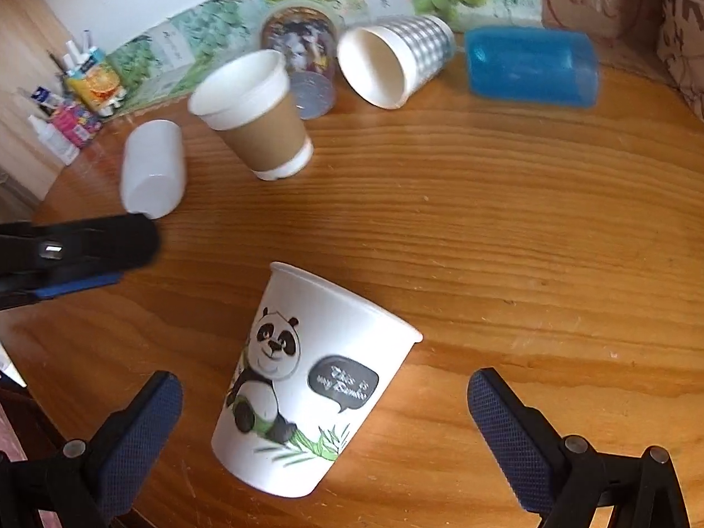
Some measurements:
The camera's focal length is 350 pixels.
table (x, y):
(544, 270)
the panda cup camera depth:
11.6 cm.
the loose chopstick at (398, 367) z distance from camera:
Not in view.
